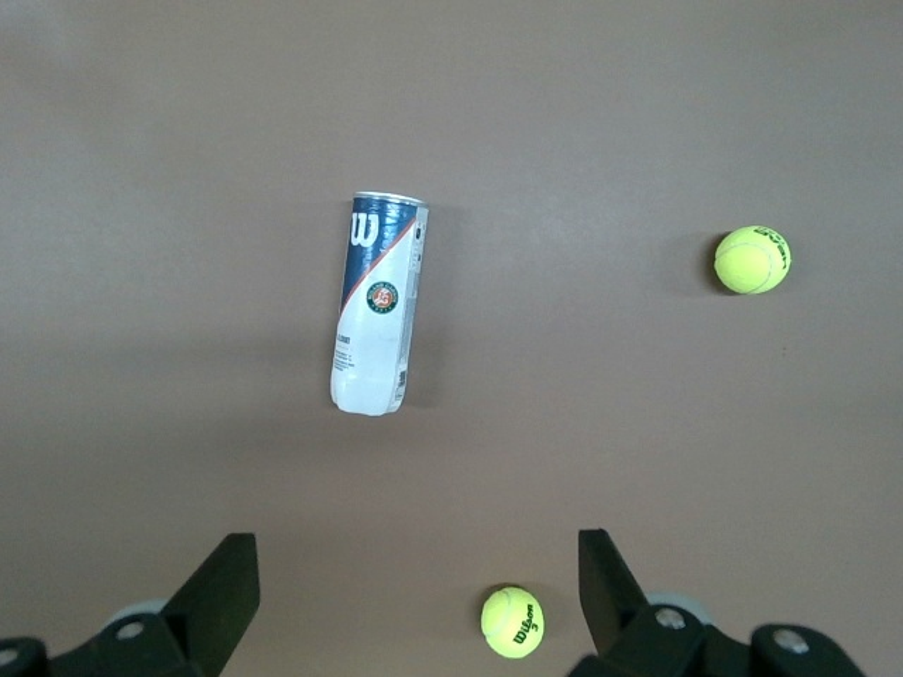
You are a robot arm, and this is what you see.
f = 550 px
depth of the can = 50.5 centimetres
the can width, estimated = 7.0 centimetres
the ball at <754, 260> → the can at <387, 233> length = 34.4 centimetres
